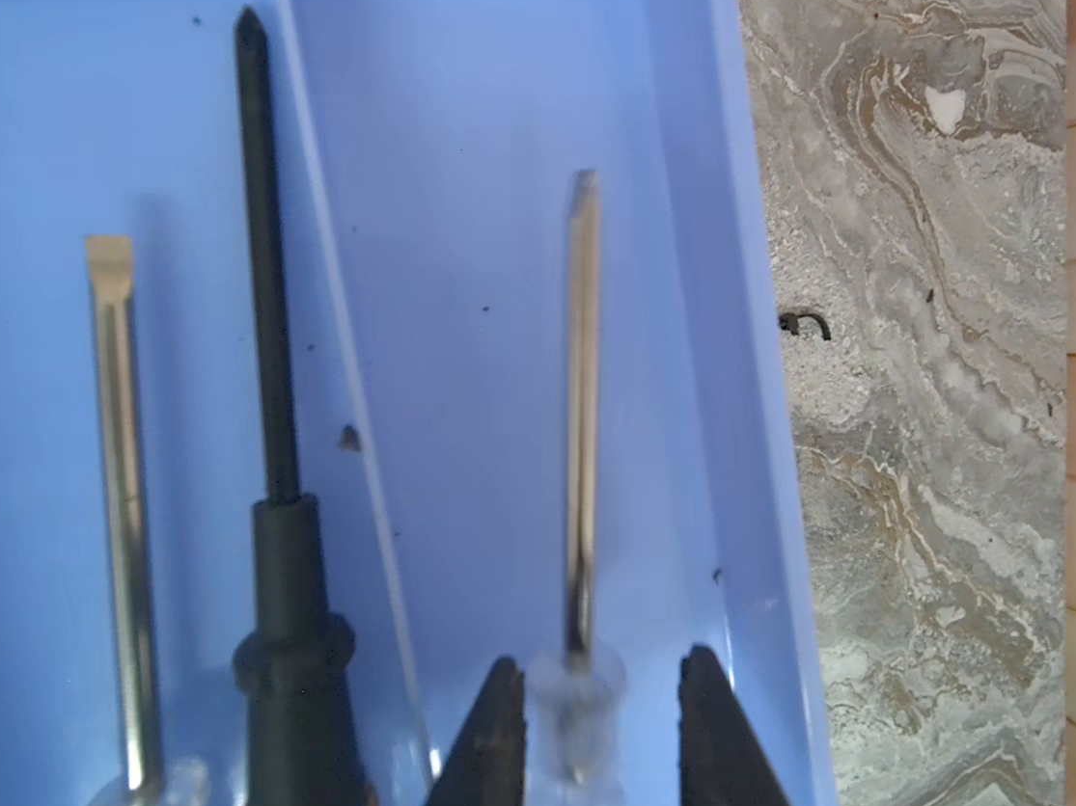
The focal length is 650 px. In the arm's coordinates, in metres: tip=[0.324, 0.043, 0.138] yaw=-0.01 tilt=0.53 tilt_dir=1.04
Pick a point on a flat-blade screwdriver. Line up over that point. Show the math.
Flat-blade screwdriver: at (124, 457)
Where the gripper would land: (553, 633)
Error right in the picture ~ -0.062 m
Error up in the picture ~ 0.032 m
Picture right, in the arm's axes = (cos(yaw), sin(yaw)) = (cos(-0.01), sin(-0.01)) = (1.000, -0.010)
Picture up, in the arm's axes = (-sin(yaw), cos(yaw)) = (0.010, 1.000)
Move = error right * picture right + error up * picture up = -0.062 * (1.000, -0.010) + 0.032 * (0.010, 1.000) = (-0.062, 0.033) m
New position = tip + move = (0.324, 0.043) + (-0.062, 0.033) = (0.262, 0.076) m
Distance to move = sqrt((-0.062)**2 + 0.033**2) = 0.070 m
Lined up before moving (within 0.02 m)? 0.070 >= 0.02, so no
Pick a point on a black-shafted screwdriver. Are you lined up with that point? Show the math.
Black-shafted screwdriver: at (280, 457)
Where the gripper would land: (553, 633)
Error right in the picture ~ -0.041 m
Error up in the picture ~ 0.032 m
Picture right, in the arm's axes = (cos(yaw), sin(yaw)) = (cos(-0.01), sin(-0.01)) = (1.000, -0.010)
Picture up, in the arm's axes = (-sin(yaw), cos(yaw)) = (0.010, 1.000)
Move = error right * picture right + error up * picture up = -0.041 * (1.000, -0.010) + 0.032 * (0.010, 1.000) = (-0.041, 0.032) m
New position = tip + move = (0.324, 0.043) + (-0.041, 0.032) = (0.283, 0.075) m
Distance to move = sqrt((-0.041)**2 + 0.032**2) = 0.052 m
Lined up (within 0.02 m)? 0.052 >= 0.02, so no
